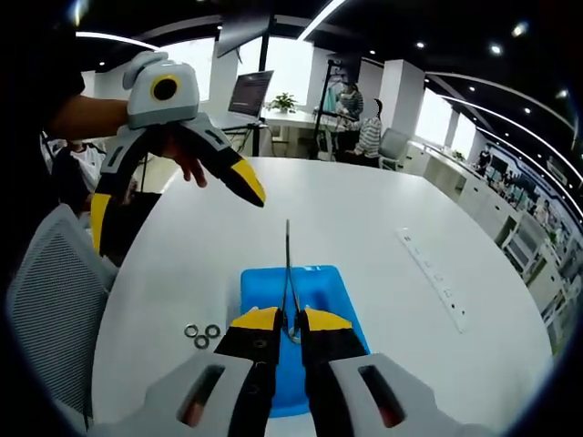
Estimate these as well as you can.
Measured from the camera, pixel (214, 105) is 320 centimeters away.
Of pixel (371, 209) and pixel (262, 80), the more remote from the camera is pixel (262, 80).
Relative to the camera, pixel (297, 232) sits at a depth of 37 centimeters.
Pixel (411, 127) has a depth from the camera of 329 centimeters.
